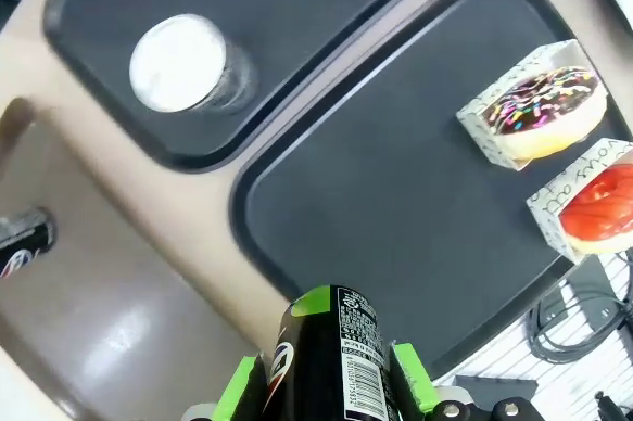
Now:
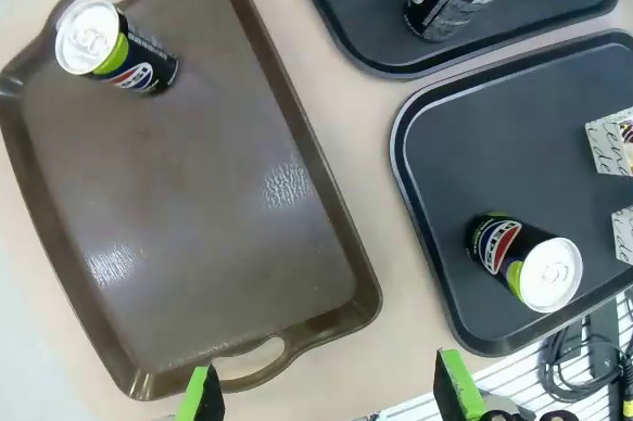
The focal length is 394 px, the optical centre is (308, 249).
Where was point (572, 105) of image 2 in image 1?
[431, 100]
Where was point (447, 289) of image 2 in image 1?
hidden
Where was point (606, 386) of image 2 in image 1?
[614, 333]
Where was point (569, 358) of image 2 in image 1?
[554, 324]
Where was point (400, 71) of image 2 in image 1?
[218, 158]
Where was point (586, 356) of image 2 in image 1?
[578, 314]
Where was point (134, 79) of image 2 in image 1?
[15, 266]
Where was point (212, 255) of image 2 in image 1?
[144, 359]
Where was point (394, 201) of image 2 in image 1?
[265, 277]
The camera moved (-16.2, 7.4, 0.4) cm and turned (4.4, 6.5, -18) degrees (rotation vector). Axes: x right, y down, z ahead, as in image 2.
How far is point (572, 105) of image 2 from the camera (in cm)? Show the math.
Match in image 1: (431, 100)
Lens distortion: too large to triangulate
Depth by eye ~ 30.4 cm
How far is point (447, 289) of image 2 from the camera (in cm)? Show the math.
Match in image 1: hidden, so can't triangulate
Depth by eye ~ 34.9 cm
